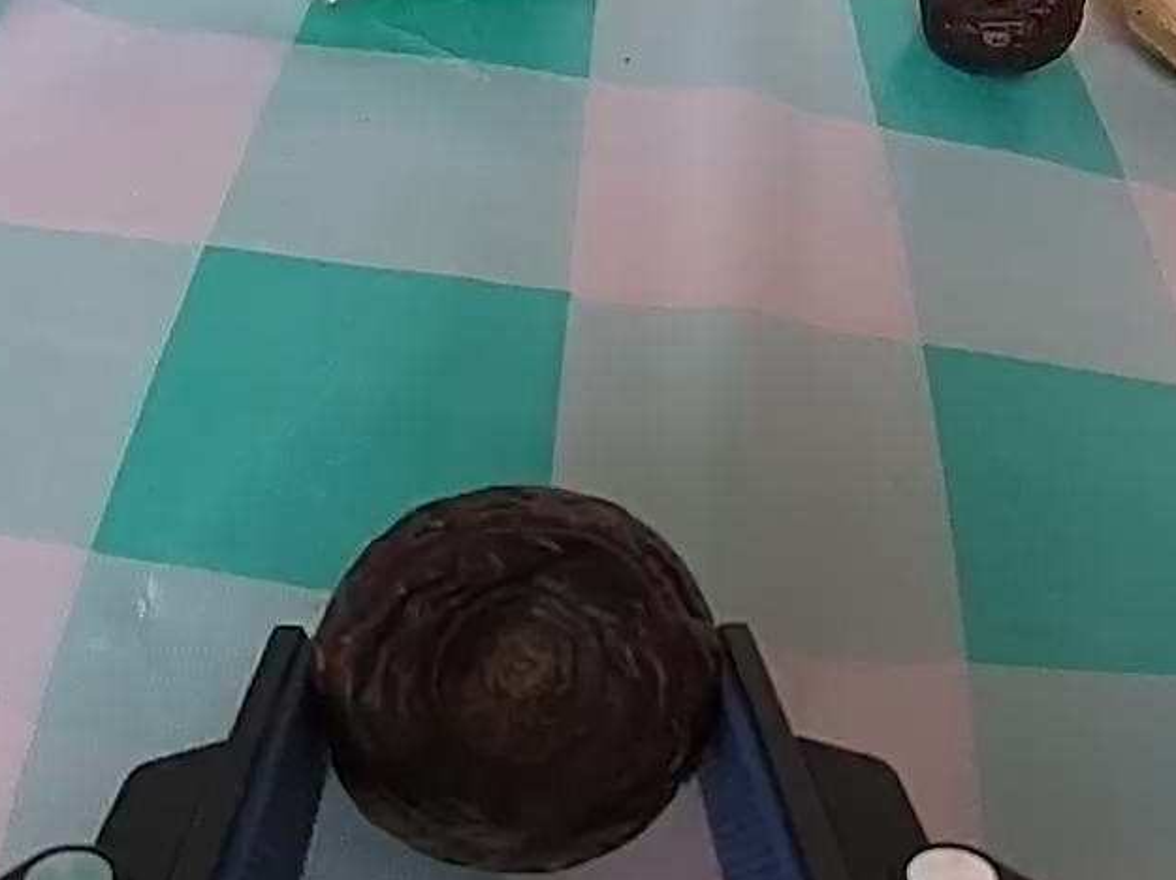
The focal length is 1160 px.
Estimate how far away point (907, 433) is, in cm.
16.3
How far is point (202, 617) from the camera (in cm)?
13.4
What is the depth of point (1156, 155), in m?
0.221
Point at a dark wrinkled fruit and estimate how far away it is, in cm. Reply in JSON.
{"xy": [516, 657], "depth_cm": 10.4}
